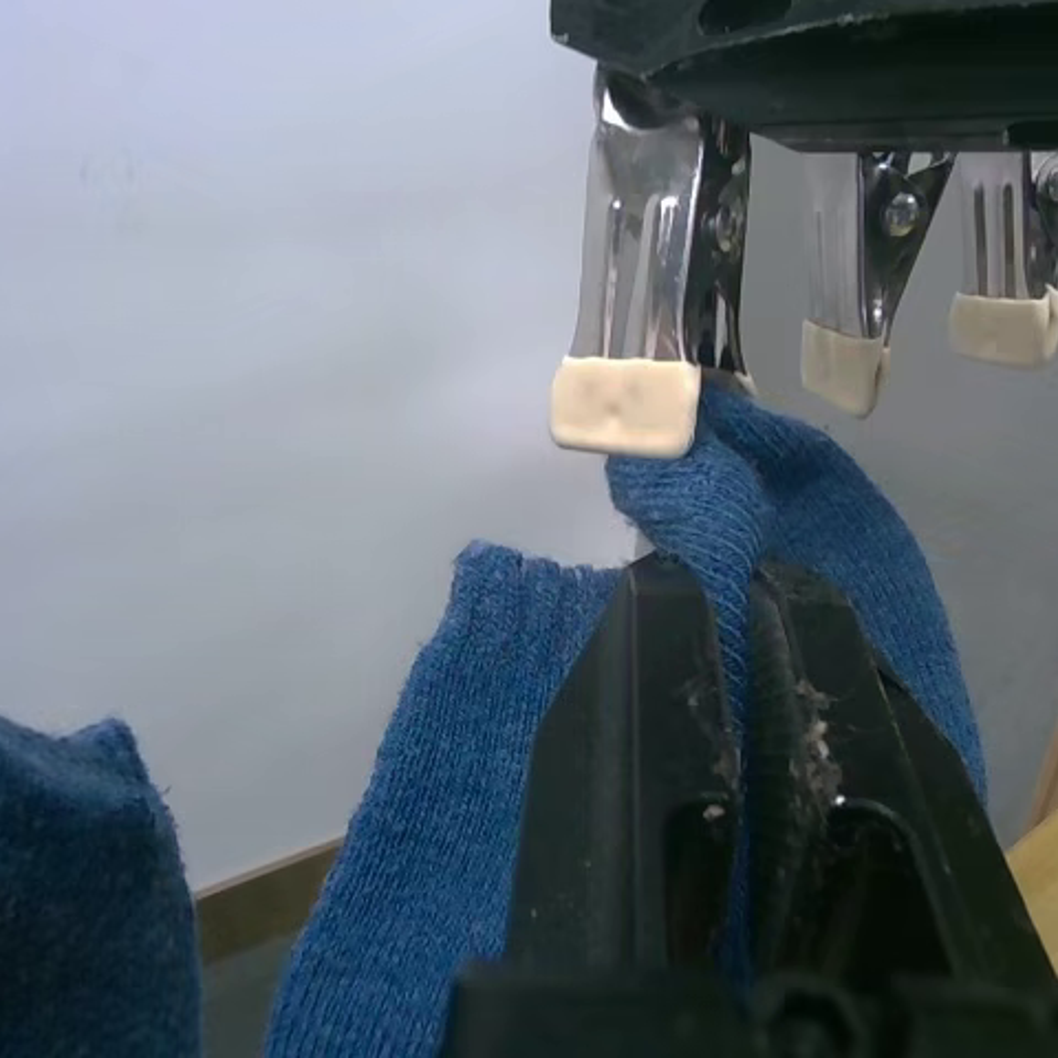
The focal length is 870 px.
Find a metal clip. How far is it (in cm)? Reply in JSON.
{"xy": [671, 170], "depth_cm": 10.8}
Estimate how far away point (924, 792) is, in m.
0.067
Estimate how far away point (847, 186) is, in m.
0.160
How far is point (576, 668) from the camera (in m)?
0.081
